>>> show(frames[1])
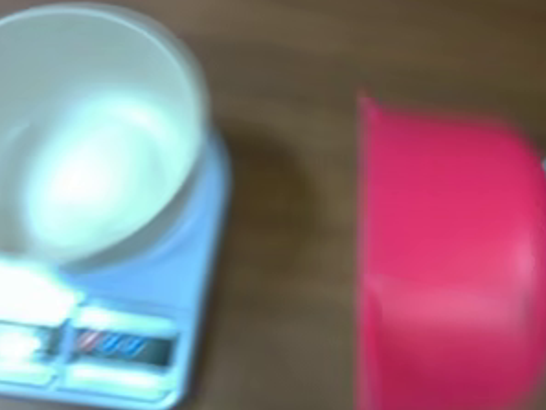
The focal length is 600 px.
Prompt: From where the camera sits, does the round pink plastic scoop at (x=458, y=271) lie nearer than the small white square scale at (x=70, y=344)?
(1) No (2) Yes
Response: 2

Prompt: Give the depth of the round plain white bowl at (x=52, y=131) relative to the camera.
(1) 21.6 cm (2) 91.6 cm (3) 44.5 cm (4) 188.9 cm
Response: 3

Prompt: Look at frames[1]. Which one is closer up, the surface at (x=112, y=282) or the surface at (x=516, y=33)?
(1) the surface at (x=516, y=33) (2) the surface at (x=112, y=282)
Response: 2

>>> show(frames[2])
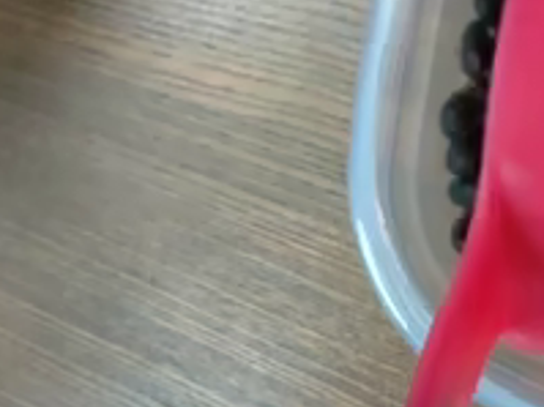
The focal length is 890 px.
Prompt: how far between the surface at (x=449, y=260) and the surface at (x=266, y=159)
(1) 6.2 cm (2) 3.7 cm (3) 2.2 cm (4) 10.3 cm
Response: 4

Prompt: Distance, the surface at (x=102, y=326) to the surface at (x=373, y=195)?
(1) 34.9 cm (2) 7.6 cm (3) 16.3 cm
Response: 3

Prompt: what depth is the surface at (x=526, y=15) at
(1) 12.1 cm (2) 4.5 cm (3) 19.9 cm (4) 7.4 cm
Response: 1

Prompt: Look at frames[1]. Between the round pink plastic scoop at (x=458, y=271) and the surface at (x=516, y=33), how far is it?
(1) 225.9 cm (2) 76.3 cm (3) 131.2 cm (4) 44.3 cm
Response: 4

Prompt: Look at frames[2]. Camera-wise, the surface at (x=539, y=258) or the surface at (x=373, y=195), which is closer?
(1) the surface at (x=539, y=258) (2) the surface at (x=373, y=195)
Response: 1

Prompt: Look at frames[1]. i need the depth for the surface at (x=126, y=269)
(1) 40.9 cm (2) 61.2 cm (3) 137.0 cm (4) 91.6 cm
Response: 1

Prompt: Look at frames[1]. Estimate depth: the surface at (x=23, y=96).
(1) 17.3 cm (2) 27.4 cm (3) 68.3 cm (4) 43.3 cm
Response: 4

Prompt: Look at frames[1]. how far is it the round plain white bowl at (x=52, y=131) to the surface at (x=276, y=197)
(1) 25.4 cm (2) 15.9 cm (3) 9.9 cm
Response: 2

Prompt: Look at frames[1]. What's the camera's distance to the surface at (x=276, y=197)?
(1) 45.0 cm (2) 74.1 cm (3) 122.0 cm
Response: 1

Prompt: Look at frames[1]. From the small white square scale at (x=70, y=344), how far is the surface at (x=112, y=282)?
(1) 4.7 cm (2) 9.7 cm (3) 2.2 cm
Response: 1

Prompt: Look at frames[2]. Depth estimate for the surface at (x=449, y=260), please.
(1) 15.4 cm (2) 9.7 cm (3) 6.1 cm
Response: 1

